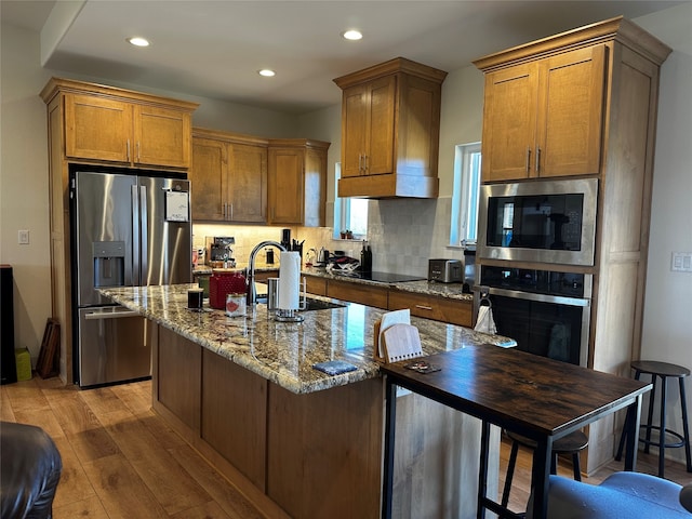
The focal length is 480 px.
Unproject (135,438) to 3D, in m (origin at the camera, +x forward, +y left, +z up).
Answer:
(2.94, 1.28, -1.09)

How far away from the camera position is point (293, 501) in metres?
1.98

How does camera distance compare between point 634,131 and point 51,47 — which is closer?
point 634,131

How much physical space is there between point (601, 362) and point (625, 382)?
4.37ft

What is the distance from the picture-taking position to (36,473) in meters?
1.12

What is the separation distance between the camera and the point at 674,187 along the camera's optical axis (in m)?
2.79

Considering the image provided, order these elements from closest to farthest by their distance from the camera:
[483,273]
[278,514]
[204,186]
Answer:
1. [278,514]
2. [483,273]
3. [204,186]

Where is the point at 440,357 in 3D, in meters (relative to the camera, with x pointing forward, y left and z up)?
(1.68, -0.33, -0.34)

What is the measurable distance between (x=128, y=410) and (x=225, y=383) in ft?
4.64

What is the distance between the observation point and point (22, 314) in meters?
4.09

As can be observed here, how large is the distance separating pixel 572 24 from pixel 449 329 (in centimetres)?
218

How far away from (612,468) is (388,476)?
1888 mm

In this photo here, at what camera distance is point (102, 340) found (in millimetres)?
3859

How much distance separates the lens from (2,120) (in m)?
3.93

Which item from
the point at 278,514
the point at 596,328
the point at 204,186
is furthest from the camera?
the point at 204,186

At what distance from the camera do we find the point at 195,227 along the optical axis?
16.7ft

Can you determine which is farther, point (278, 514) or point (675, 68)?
point (675, 68)

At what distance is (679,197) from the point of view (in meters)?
2.77

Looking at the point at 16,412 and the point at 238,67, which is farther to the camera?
the point at 238,67

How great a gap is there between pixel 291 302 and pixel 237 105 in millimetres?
3758

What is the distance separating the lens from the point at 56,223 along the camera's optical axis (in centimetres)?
398

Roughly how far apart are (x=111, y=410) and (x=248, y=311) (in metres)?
1.71

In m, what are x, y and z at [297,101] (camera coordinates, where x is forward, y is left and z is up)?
(5.14, 0.51, 1.69)
